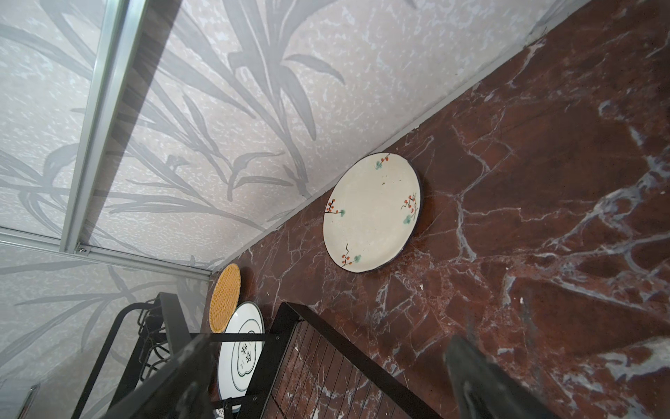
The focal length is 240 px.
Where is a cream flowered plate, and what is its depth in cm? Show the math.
Pixel: (373, 205)
Endpoints: (344, 268), (400, 156)
Apparent size = sqrt((400 - 344)^2 + (268 - 156)^2) = 125 px
Physical size: about 19.6 cm
Distance from the camera = focal length * physical size / apparent size = 240 * 19.6 / 125 = 37.6 cm
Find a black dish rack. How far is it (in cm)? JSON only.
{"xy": [315, 379], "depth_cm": 38.4}
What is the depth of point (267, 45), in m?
0.333
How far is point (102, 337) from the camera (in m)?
0.676
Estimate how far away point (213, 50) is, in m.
0.333
